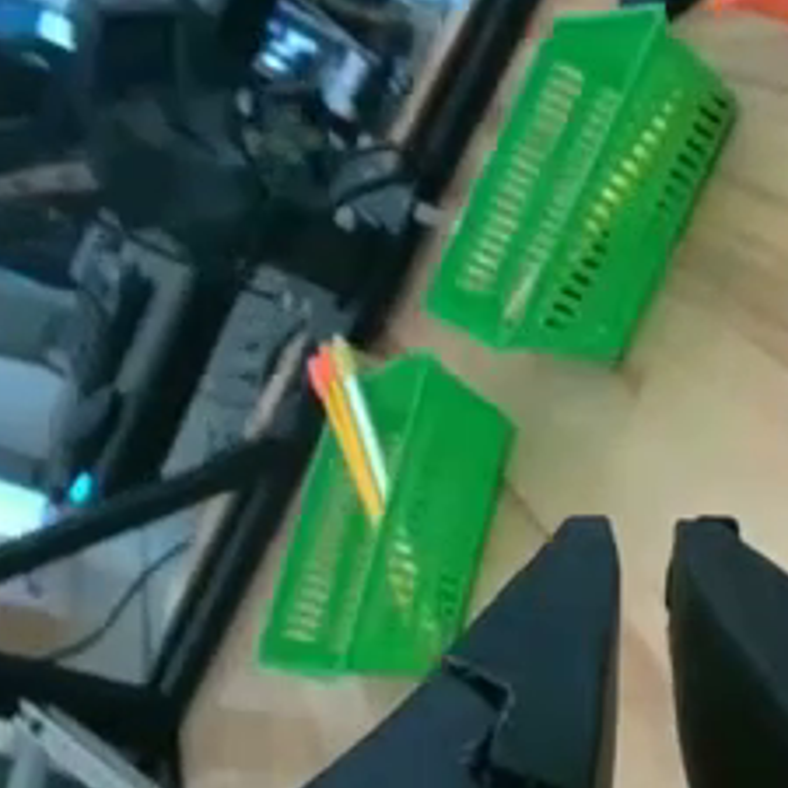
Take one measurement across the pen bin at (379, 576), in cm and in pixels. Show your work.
Actual size ≈ 14.0 cm
Edge pixels: (351, 669), (436, 362)
Apparent size = √((436 - 351)² + (669 - 362)²) = 319 px
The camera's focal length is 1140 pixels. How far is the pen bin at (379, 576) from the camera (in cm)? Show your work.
Depth = focal length × actual size / apparent size = 1140 × 14.0 / 319 = 50.0 cm
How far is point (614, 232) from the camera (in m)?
0.465
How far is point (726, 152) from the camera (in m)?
0.478
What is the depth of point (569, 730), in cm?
6.6
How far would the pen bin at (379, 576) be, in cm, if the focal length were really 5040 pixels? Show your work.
Depth = focal length × actual size / apparent size = 5040 × 14.0 / 319 = 221.2 cm
